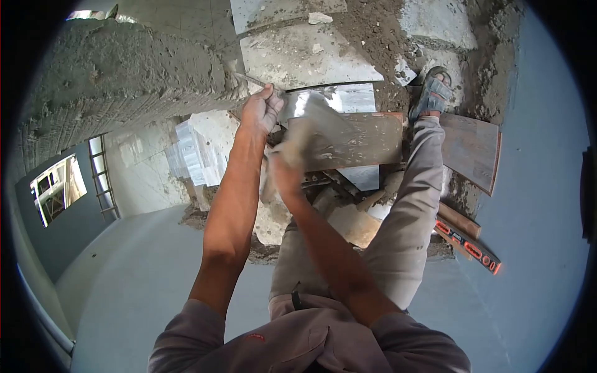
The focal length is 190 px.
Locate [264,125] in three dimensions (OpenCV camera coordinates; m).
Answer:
(-0.072, -0.127, 0.332)

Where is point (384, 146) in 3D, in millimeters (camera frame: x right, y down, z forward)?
(287, -170, 626)

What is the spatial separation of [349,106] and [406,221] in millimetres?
410

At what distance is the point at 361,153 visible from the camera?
0.641 meters

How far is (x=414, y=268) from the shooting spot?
1.165 ft

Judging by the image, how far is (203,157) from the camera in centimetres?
98.6

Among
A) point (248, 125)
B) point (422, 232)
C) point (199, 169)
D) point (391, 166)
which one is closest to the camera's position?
point (248, 125)

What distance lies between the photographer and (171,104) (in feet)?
0.756

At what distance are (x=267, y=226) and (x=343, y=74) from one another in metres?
1.089

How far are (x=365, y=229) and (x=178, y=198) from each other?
305.5 cm

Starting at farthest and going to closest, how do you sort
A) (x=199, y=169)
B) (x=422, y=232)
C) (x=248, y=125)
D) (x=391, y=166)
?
(x=199, y=169) → (x=391, y=166) → (x=422, y=232) → (x=248, y=125)

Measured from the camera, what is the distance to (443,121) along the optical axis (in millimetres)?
689

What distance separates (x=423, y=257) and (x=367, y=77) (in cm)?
50.2

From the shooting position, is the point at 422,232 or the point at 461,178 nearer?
the point at 422,232

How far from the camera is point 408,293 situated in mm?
356

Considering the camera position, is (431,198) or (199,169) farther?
(199,169)

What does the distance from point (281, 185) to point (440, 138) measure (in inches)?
20.41

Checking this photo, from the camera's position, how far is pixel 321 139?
23.95 inches

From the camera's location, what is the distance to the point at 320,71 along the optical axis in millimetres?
448

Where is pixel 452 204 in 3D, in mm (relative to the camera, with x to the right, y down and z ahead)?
(854, 56, 855)

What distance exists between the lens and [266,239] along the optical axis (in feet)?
4.465

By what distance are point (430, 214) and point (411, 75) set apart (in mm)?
499

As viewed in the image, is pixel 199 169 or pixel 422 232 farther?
pixel 199 169
